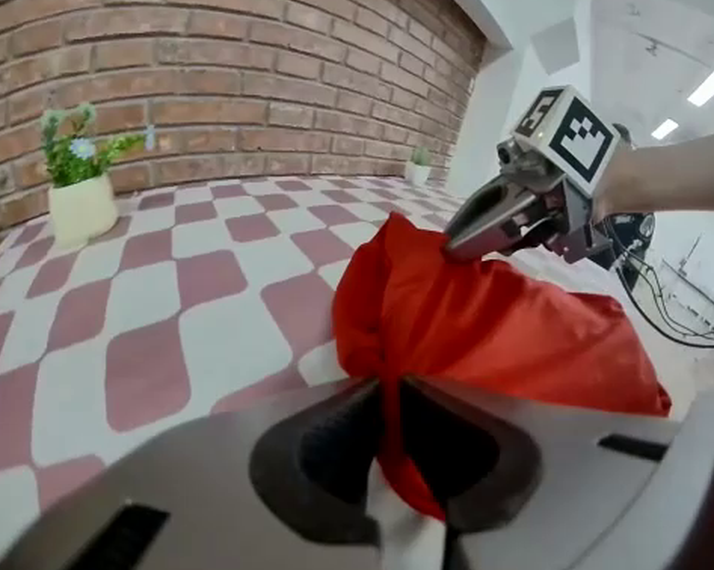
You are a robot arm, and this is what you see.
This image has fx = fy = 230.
[INFO] distance from camera to the surface at x=515, y=80: 22.3 in
[INFO] Euclidean the surface at x=479, y=407–the surface at x=296, y=308: 6.6 in
[INFO] the surface at x=249, y=184 distance from viewpoint: 17.6 in
